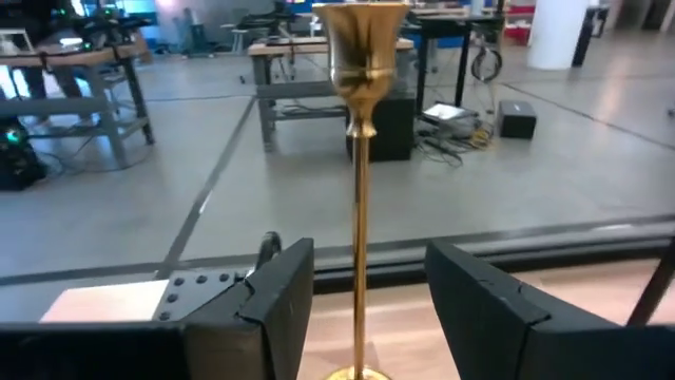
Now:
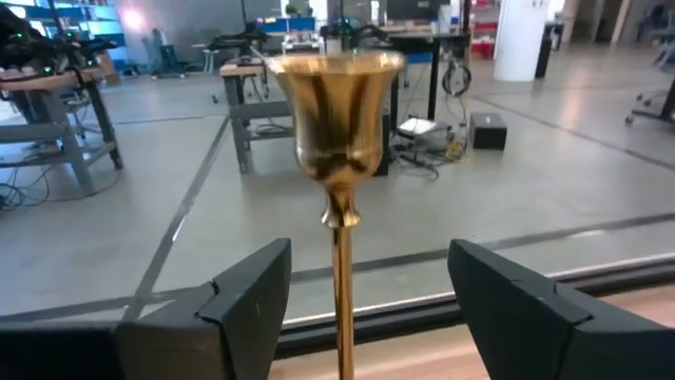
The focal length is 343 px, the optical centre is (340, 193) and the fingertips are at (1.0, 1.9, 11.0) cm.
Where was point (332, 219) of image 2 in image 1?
[355, 130]
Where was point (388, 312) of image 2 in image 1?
[407, 263]
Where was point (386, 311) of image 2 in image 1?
[405, 262]
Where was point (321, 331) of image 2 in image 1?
[341, 274]
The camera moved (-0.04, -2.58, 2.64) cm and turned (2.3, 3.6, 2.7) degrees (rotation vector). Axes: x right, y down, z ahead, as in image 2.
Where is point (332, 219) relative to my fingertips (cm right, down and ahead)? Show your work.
In image 1: (355, 130)
Lens distortion: small
With the camera's turn undone = (355, 130) rotated by (-2.3, -3.6, -2.7) degrees = (331, 144)
Shift in y = 144 - 219 = -75 px
Pixels from centre = 144 - 193 = -49 px
Depth = (focal length × move down - pixels from centre × move ahead) / shift = (343 × (-2.58) - (-49) × 2.64) / (-75) = (-884.94 - (-129.36)) / (-75) = -755.58 / (-75) = 10.1 cm
Right of the camera = (x - centre x) × depth / focal length = (332 - 340) × 10.1 / 343 = -0.2 cm
Down from the camera = (y - centre y) × depth / focal length = (219 - 193) × 10.1 / 343 = 0.8 cm
From the fingertips = (right, down, depth) - fingertips = (-0.2, 0.8, 10.1) - (1.0, 1.9, 11.0) = (-1.2, -1.1, -0.9) cm
Between the fingers? maybe
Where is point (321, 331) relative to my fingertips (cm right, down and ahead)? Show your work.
In image 1: (341, 274)
Lens distortion: small
With the camera's turn undone = (341, 274) rotated by (-2.3, -3.6, -2.7) degrees = (324, 289)
Shift in y = 289 - 331 = -42 px
Pixels from centre = 289 - 193 = 96 px
Depth = (focal length × move down - pixels from centre × move ahead) / shift = (343 × (-2.58) - 96 × 2.64) / (-42) = (-884.94 - 253.44) / (-42) = -1138.38 / (-42) = 27.1 cm
Right of the camera = (x - centre x) × depth / focal length = (321 - 340) × 27.1 / 343 = -1.5 cm
Down from the camera = (y - centre y) × depth / focal length = (331 - 193) × 27.1 / 343 = 10.9 cm
From the fingertips = (right, down, depth) - fingertips = (-1.5, 10.9, 27.1) - (1.0, 1.9, 11.0) = (-2.5, 9.0, 16.1) cm
Between the fingers? no
